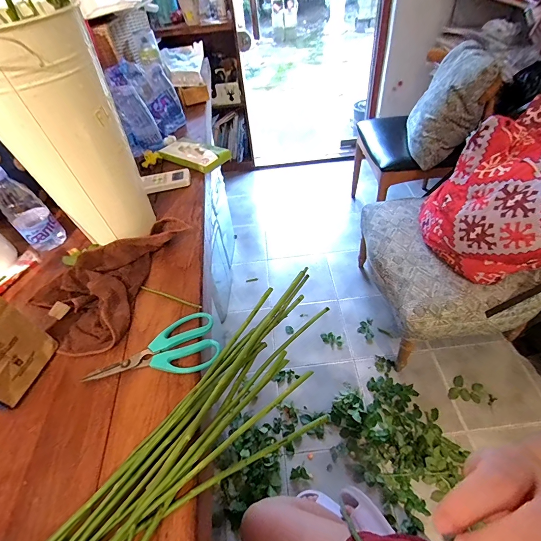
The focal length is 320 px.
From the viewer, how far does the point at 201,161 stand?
79.4cm

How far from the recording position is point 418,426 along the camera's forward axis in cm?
102.4

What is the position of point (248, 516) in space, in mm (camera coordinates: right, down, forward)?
(-41, 464, 603)

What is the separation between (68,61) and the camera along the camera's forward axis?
42.7 centimetres

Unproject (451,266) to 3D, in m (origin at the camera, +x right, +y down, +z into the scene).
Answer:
(0.566, -0.012, 0.992)

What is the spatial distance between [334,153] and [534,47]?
129.0cm

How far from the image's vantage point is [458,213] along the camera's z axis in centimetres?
93.2

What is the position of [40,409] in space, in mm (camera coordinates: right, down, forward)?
(-298, 181, 428)

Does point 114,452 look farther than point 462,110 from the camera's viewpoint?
No

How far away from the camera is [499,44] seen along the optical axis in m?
1.315

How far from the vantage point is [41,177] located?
52.7cm

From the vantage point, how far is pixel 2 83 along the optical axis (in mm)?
404

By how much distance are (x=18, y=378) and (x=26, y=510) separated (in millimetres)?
157

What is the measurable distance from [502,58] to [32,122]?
1.695m

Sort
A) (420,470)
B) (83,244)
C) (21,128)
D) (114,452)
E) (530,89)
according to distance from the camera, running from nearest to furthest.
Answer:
1. (114,452)
2. (21,128)
3. (83,244)
4. (420,470)
5. (530,89)

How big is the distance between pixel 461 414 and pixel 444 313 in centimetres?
39.5

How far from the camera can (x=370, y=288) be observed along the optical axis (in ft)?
4.627

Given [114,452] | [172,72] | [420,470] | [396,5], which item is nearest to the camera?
[114,452]

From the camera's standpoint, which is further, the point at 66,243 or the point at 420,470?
the point at 420,470

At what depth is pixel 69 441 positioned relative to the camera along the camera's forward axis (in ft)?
1.292

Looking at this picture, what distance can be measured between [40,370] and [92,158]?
0.314 m

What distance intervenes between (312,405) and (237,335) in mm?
789

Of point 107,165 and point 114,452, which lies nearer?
point 114,452
